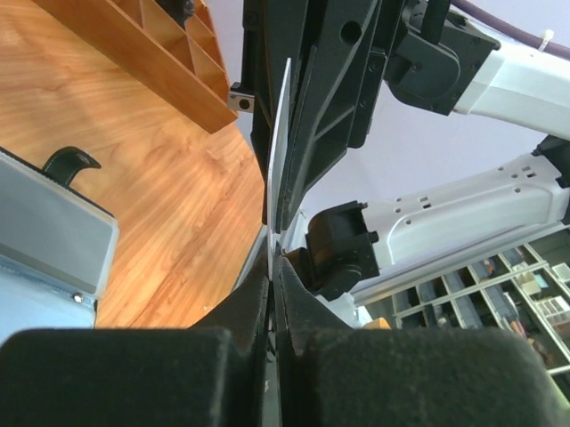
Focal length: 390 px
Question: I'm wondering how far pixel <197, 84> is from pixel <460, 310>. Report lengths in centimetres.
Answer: 484.6 centimetres.

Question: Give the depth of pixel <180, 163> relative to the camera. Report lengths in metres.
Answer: 0.440 metres.

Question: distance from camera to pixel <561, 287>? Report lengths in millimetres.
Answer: 4114 millimetres.

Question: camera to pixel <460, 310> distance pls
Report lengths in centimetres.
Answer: 458.0 centimetres.

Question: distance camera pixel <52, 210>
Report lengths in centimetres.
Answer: 24.0 centimetres.

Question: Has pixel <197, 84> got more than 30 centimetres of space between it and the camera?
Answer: Yes.

